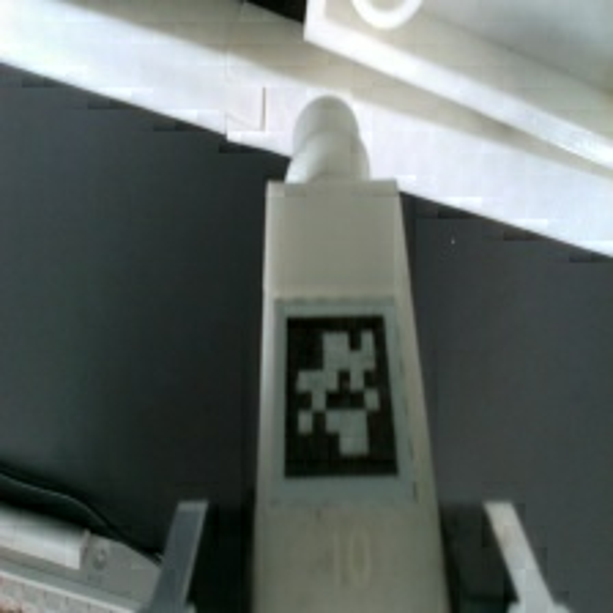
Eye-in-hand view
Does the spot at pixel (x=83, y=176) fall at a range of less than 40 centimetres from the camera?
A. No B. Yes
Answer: B
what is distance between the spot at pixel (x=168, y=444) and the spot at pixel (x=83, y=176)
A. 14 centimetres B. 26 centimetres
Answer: A
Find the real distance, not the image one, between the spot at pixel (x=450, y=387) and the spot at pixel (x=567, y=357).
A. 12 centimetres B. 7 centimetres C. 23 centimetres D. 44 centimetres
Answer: B
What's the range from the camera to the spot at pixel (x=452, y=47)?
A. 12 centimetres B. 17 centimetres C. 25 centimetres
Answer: B
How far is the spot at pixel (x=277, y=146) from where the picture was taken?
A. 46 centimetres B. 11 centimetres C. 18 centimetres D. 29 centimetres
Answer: C
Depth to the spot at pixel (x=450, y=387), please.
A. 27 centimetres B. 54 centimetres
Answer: A
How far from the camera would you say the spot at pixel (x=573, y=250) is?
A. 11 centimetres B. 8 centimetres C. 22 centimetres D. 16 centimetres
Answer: C
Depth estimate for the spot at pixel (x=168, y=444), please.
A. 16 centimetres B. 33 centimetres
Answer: B
